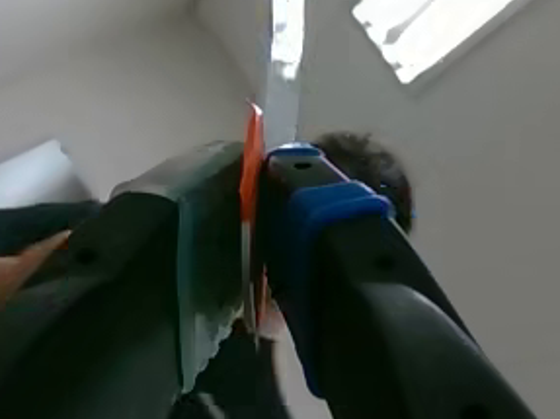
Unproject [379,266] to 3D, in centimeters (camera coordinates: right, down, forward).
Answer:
(1.2, 0.7, 9.3)

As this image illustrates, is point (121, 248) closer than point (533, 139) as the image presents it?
Yes

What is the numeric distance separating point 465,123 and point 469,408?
6.338 ft

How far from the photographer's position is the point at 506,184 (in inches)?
75.50

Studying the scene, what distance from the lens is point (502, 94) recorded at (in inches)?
70.06

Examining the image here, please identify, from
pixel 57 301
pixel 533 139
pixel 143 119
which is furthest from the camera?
pixel 143 119

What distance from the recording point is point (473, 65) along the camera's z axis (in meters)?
1.808

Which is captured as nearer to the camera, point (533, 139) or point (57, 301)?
point (57, 301)

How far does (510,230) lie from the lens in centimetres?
199.6

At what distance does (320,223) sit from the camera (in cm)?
10.1

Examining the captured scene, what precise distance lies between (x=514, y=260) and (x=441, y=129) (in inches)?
15.92

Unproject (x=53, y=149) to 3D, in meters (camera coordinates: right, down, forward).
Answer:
(-0.730, -0.199, 2.517)

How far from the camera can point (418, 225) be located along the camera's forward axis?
7.534ft

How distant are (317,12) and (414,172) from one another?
1.783ft

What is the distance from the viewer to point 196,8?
270.4 cm

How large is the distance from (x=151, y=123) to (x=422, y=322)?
2572 mm

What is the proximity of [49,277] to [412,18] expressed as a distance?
6.250 feet

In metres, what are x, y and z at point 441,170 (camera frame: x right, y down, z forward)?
(0.449, -0.109, 2.092)

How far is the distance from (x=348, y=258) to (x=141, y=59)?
262.0 centimetres

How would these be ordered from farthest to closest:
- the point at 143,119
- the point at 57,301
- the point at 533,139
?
1. the point at 143,119
2. the point at 533,139
3. the point at 57,301

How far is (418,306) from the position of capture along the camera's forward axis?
0.267ft

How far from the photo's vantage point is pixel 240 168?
0.394 feet
